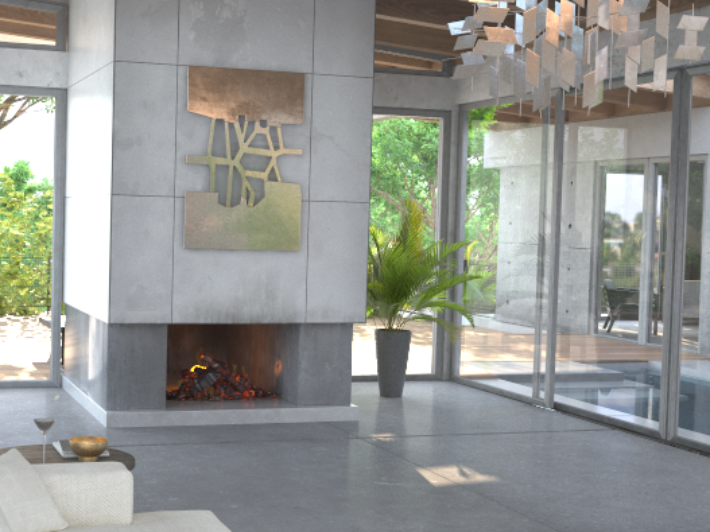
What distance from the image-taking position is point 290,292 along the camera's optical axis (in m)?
9.15

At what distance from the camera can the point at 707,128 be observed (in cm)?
873

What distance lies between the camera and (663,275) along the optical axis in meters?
9.16

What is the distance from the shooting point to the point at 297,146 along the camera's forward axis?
29.9 feet

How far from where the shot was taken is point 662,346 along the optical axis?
30.0 feet

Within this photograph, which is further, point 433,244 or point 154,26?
point 433,244

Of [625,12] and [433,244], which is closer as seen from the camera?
[625,12]

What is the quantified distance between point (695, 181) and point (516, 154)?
2.37 meters

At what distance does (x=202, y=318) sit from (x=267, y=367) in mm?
1302

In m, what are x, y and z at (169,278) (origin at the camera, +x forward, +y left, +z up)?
(8.77, 1.38, -0.09)

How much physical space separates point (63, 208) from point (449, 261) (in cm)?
386

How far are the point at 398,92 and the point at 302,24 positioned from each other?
9.01ft

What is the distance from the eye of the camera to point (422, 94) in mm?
11809

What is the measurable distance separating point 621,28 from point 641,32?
0.21m

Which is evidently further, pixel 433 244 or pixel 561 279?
pixel 433 244

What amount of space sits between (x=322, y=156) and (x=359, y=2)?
4.03 ft

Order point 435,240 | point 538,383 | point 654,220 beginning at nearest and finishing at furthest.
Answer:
point 654,220, point 538,383, point 435,240

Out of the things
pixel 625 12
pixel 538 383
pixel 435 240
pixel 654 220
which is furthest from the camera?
pixel 435 240

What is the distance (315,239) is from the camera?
30.2ft

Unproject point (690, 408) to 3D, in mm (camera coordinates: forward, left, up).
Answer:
(8850, -2398, -1028)

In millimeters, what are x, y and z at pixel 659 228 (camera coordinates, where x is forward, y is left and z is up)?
(9205, -2267, 282)

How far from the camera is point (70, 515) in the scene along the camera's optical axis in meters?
4.78

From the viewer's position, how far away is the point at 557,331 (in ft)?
34.3
